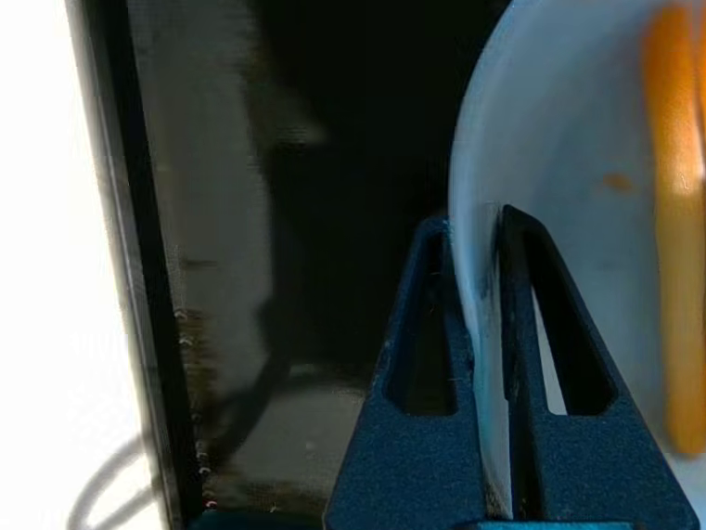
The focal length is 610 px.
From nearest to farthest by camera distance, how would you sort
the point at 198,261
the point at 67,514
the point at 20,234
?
1. the point at 198,261
2. the point at 20,234
3. the point at 67,514

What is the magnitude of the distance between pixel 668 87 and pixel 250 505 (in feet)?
0.50

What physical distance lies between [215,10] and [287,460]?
0.12 meters

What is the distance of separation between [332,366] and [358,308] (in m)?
0.02

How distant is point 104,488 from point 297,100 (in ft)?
0.47

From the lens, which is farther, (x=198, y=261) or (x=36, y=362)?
(x=36, y=362)

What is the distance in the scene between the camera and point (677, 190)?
112mm

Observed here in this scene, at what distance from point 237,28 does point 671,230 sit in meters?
0.10

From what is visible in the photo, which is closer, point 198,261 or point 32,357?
point 198,261

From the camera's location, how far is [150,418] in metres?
0.17

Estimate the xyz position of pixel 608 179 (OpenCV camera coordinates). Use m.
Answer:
(0.055, -0.018, 0.124)

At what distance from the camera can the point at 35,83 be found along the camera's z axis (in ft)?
0.53

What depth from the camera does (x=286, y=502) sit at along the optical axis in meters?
0.18

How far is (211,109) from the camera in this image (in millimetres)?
144

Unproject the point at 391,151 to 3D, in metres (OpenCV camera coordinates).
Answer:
(0.009, -0.025, 0.135)

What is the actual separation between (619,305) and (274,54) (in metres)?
0.10

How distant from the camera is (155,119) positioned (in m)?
0.15

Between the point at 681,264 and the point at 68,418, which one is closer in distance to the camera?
the point at 681,264

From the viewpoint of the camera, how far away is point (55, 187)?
0.555 ft

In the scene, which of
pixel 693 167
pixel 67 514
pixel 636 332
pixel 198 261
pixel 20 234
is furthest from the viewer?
pixel 67 514

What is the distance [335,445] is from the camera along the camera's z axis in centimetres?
16.6

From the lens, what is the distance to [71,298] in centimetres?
18.1

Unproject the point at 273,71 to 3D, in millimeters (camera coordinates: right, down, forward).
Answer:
(-17, -43, 137)
